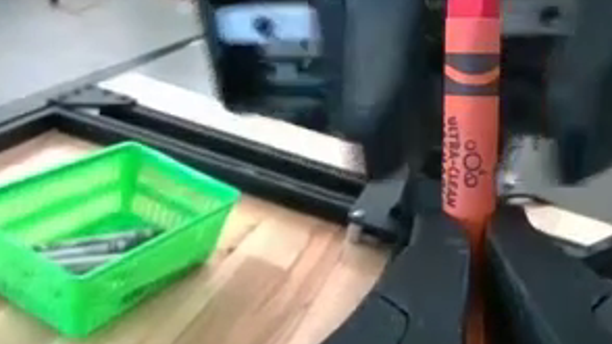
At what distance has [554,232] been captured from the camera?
0.65 metres

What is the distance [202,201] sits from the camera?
1.723 ft

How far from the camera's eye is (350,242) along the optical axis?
59.0 centimetres

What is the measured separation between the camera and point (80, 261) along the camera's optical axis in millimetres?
492

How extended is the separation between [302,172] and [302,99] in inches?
17.88

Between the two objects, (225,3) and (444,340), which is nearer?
(444,340)

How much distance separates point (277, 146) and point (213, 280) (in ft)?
0.77

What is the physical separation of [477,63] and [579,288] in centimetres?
3.7

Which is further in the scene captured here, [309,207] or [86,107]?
[86,107]

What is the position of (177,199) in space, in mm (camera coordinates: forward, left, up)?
(541, 95, -20)

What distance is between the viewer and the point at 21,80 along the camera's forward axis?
2976 millimetres

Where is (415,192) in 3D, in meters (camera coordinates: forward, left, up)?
(0.589, -0.097, -0.018)

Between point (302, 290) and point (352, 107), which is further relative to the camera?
point (302, 290)

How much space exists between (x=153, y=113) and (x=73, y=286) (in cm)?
34.0

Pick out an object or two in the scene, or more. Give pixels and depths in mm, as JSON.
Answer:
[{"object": "orange-red crayon", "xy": [469, 59], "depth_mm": 95}]

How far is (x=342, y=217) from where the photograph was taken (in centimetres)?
61.2

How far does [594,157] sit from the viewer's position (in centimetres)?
11.2

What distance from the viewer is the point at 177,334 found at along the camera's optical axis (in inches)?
17.90
